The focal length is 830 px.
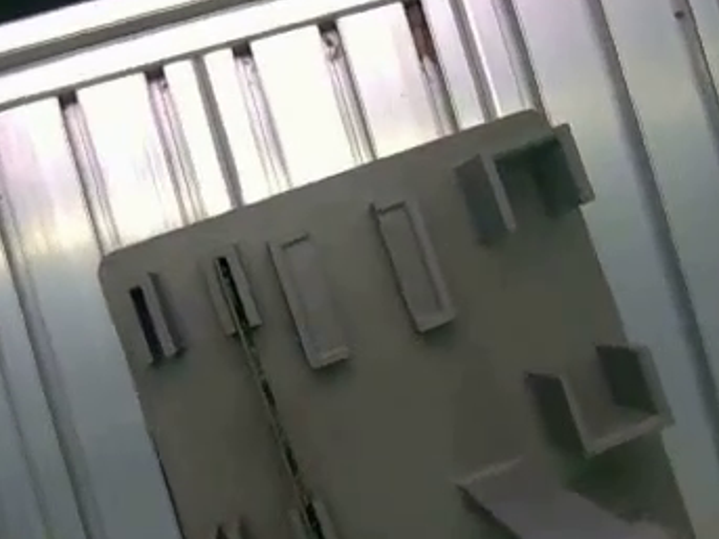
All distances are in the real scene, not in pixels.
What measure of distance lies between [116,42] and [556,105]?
7.84 inches

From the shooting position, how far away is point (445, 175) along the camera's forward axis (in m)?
0.366

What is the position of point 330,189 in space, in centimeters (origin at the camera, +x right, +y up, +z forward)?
(-1.3, 3.4, 36.0)

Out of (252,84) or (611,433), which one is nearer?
(611,433)

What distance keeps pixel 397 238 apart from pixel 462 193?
0.120 feet

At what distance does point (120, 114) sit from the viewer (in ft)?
1.178

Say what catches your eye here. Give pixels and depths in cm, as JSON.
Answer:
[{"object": "grey tray", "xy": [462, 386], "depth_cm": 36.2}]

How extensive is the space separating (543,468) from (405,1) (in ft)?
0.706

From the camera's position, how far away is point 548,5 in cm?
38.3

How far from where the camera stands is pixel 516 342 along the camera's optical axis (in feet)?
1.201

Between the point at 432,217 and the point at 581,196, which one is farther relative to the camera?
the point at 432,217

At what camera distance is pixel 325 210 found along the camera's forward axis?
0.358 meters

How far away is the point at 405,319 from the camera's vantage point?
36.0 cm

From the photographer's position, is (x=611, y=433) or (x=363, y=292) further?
(x=363, y=292)

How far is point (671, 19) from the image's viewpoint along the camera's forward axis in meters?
0.389

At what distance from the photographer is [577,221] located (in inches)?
14.69

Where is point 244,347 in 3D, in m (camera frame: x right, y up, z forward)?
(-0.048, -0.032, 0.345)

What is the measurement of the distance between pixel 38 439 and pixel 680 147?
31.3cm
